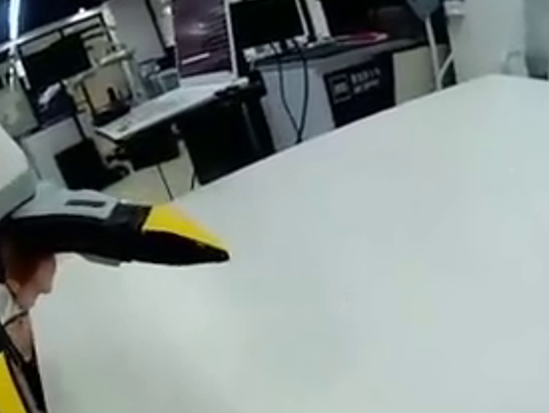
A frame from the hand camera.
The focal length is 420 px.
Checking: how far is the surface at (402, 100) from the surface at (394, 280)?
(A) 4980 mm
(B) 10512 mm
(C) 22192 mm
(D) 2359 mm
(D) 2359 mm
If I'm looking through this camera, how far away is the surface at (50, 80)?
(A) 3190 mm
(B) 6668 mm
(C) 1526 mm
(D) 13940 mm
(A) 3190 mm
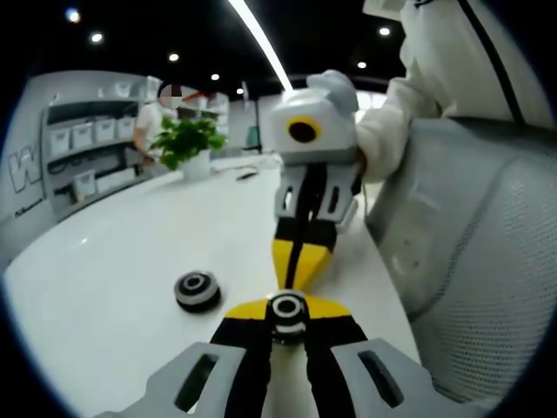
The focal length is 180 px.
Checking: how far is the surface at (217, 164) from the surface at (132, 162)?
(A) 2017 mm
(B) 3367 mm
(A) 2017 mm
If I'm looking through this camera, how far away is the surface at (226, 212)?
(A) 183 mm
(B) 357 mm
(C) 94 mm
(B) 357 mm
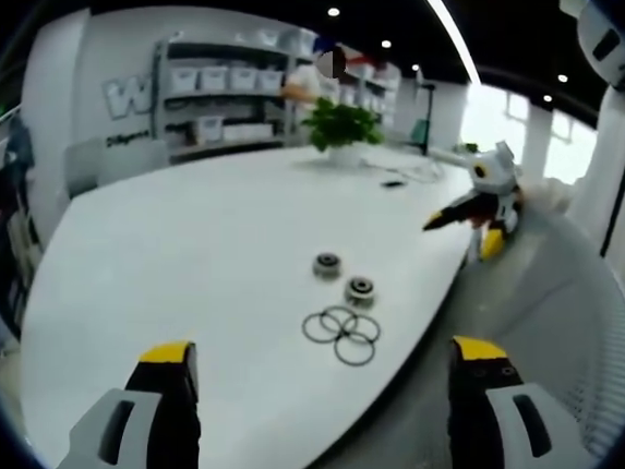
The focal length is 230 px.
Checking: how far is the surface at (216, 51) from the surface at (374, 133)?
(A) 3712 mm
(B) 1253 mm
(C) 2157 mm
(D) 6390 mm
(C) 2157 mm
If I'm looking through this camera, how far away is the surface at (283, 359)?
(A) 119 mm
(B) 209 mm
(B) 209 mm
